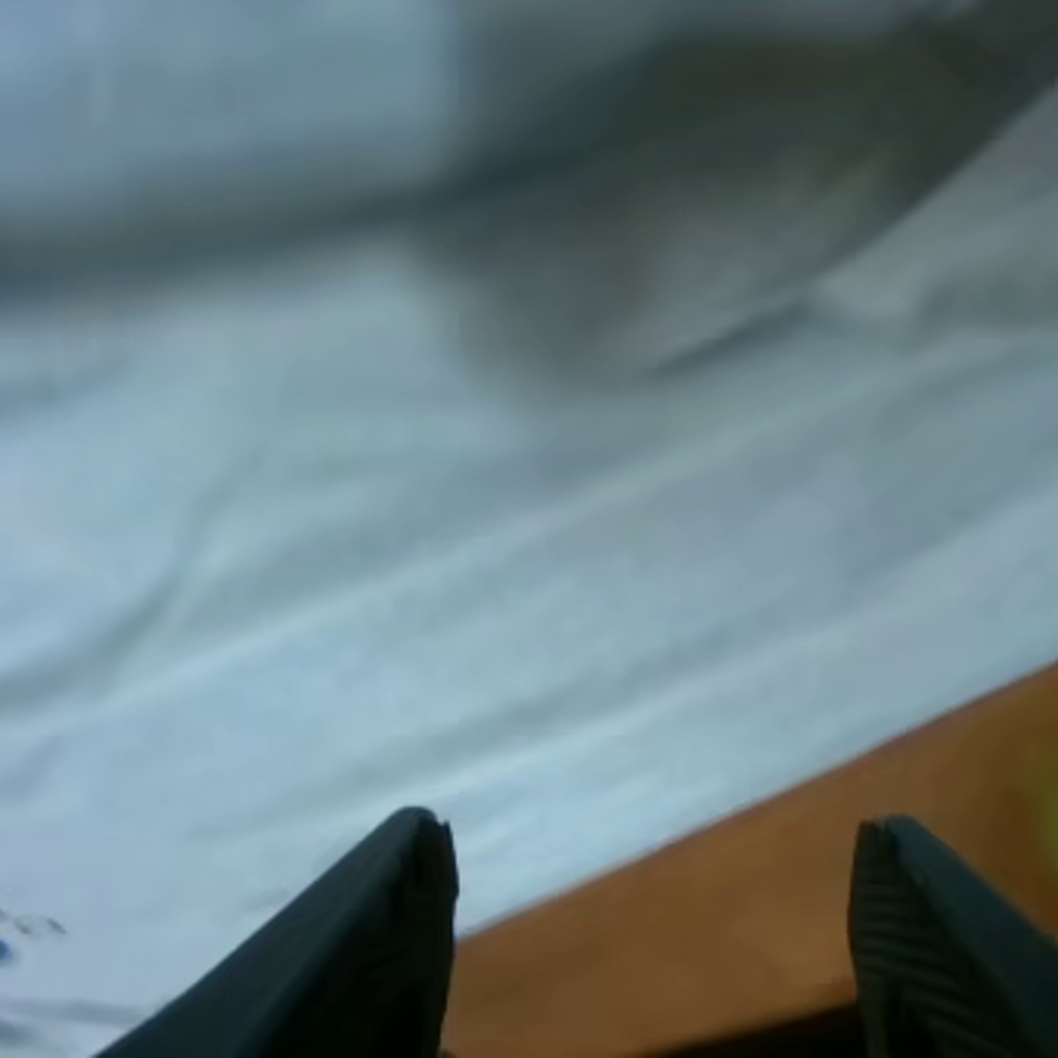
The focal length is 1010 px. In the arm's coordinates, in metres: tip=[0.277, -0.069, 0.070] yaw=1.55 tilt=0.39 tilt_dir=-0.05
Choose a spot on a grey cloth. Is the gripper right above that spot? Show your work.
Grey cloth: at (460, 376)
Spot straight below the gripper: (656, 355)
Gap right in the picture ~ -0.030 m
Gap up in the picture ~ -0.005 m
Picture right, in the arm's axes = (cos(yaw), sin(yaw)) = (cos(1.55), sin(1.55)) = (0.021, 1.000)
Picture up, in the arm's axes = (-sin(yaw), cos(yaw)) = (-1.000, 0.021)
Move = gap right * picture right + gap up * picture up = -0.030 * (0.021, 1.000) + (-0.005) * (-1.000, 0.021) = (0.004, -0.030) m
New position = tip + move = (0.277, -0.069) + (0.004, -0.030) = (0.281, -0.099) m
Length of the move = sqrt(0.004**2 + (-0.030)**2) = 0.030 m
Lined up (within 0.02 m)? 0.030 >= 0.02, so no
